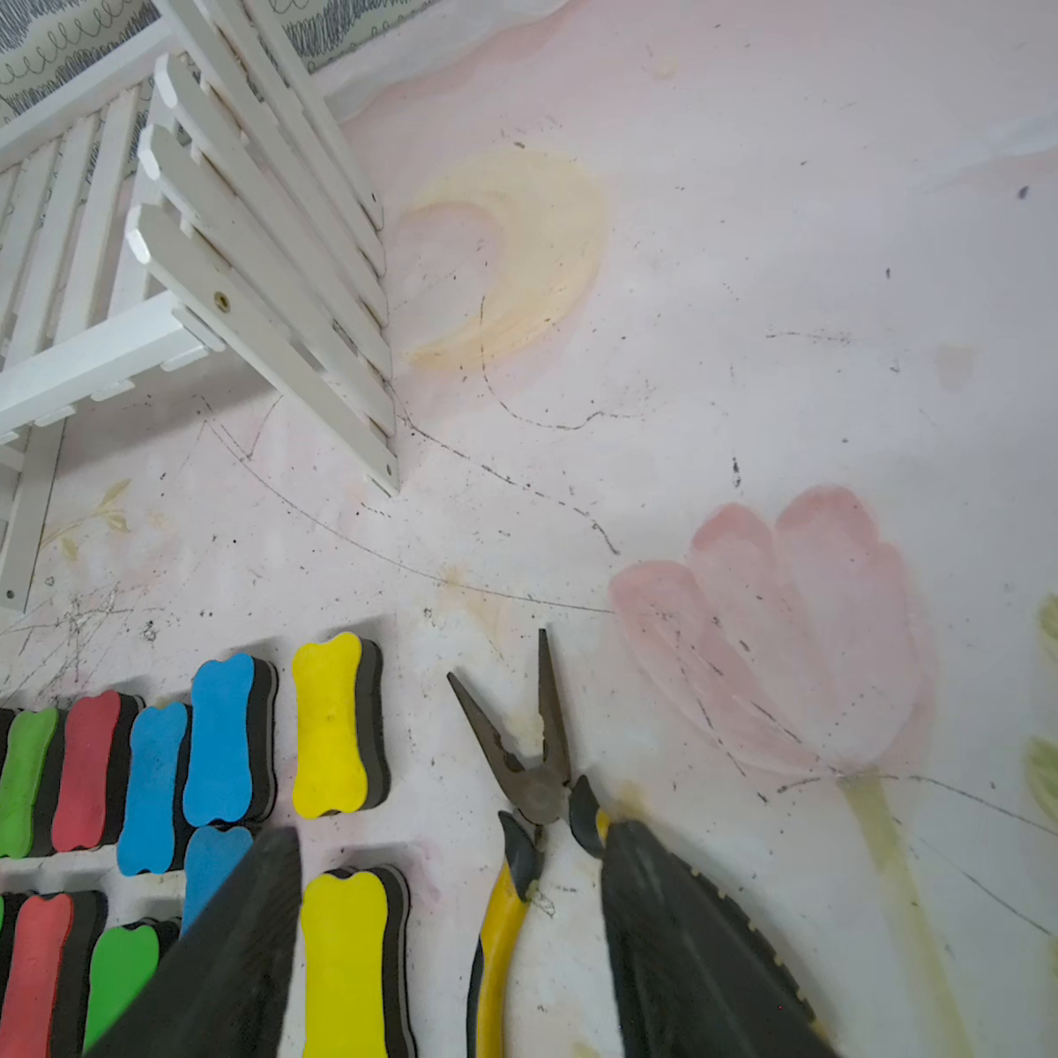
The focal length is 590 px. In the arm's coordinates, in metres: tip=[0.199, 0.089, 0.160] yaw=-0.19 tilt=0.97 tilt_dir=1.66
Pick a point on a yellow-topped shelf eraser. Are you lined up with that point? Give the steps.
Yellow-topped shelf eraser: pixel (339, 670)
Spot straight below the gripper: (601, 841)
Error right in the picture: about -0.106 m
Error up in the picture: about 0.063 m
Picture right, in the arm's axes = (cos(yaw), sin(yaw)) = (cos(-0.19), sin(-0.19)) = (0.982, -0.189)
Picture up, in the arm's axes = (-sin(yaw), cos(yaw)) = (0.189, 0.982)
Move = error right * picture right + error up * picture up = -0.106 * (0.982, -0.189) + 0.063 * (0.189, 0.982) = (-0.092, 0.082) m
New position = tip + move = (0.199, 0.089) + (-0.092, 0.082) = (0.107, 0.171) m
Distance to move = sqrt((-0.092)^2 + 0.082^2) = 0.123 m
Lined up (within 0.02 m)? 0.123 >= 0.02, so no
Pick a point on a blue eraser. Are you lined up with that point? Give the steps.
Blue eraser: pixel (227, 791)
Spot straight below the gripper: (601, 841)
Error right in the picture: about -0.164 m
Error up in the picture: about 0.017 m
Picture right, in the arm's axes = (cos(yaw), sin(yaw)) = (cos(-0.19), sin(-0.19)) = (0.982, -0.189)
Picture up, in the arm's axes = (-sin(yaw), cos(yaw)) = (0.189, 0.982)
Move = error right * picture right + error up * picture up = -0.164 * (0.982, -0.189) + 0.017 * (0.189, 0.982) = (-0.158, 0.048) m
New position = tip + move = (0.199, 0.089) + (-0.158, 0.048) = (0.041, 0.137) m
Distance to move = sqrt((-0.158)^2 + 0.048^2) = 0.165 m
Lined up (within 0.02 m)? 0.165 >= 0.02, so no
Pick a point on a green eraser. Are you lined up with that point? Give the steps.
Green eraser: pixel (26, 799)
Spot straight below the gripper: (601, 841)
Error right in the picture: about -0.298 m
Error up in the picture: about 0.015 m
Picture right, in the arm's axes = (cos(yaw), sin(yaw)) = (cos(-0.19), sin(-0.19)) = (0.982, -0.189)
Picture up, in the arm's axes = (-sin(yaw), cos(yaw)) = (0.189, 0.982)
Move = error right * picture right + error up * picture up = -0.298 * (0.982, -0.189) + 0.015 * (0.189, 0.982) = (-0.290, 0.071) m
New position = tip + move = (0.199, 0.089) + (-0.290, 0.071) = (-0.091, 0.160) m
Distance to move = sqrt((-0.290)^2 + 0.071^2) = 0.299 m
Lined up (within 0.02 m)? 0.299 >= 0.02, so no
